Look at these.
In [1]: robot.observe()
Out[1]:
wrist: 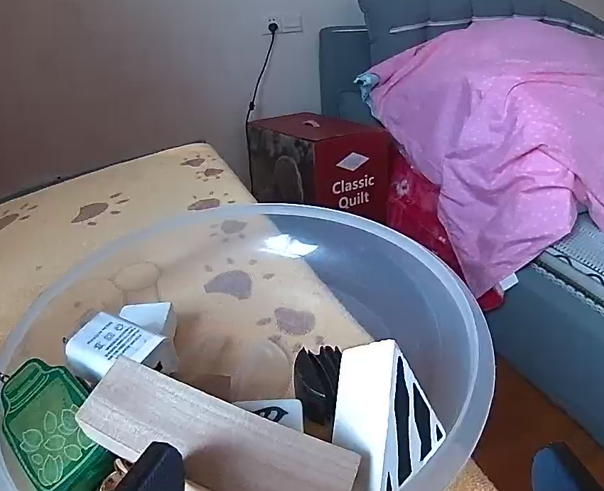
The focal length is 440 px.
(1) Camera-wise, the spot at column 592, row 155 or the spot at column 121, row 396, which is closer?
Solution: Looks like the spot at column 121, row 396.
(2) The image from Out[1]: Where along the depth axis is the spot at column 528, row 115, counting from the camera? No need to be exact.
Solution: Close to 93 centimeters.
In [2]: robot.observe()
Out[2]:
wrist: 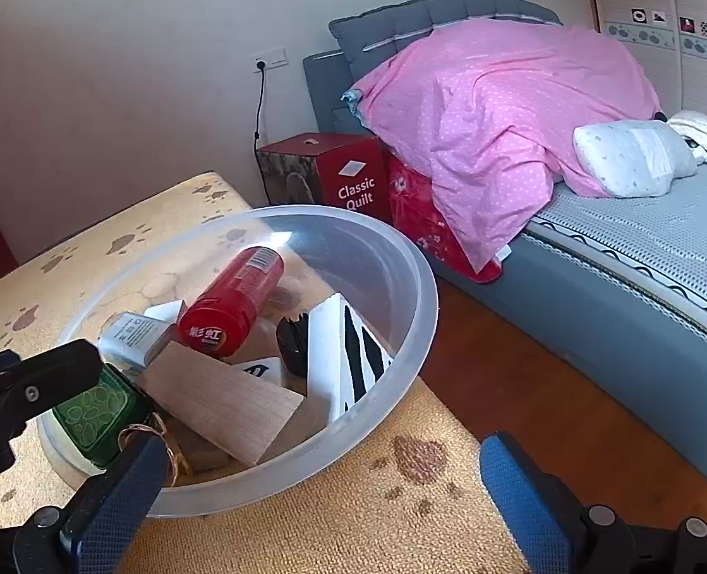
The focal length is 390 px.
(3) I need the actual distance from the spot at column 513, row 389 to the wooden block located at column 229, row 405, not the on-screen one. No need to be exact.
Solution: My estimate is 101 centimeters.
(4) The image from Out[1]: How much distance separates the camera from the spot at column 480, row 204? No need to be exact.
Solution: The camera is 108 centimeters from the spot at column 480, row 204.
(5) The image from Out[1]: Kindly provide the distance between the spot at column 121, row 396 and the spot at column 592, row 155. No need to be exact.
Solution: Looks like 115 centimeters.
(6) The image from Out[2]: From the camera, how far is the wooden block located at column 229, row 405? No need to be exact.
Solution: About 14 centimeters from the camera.
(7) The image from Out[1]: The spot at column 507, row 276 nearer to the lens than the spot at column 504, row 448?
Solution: nope
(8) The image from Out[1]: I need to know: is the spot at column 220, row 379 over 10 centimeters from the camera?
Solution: yep
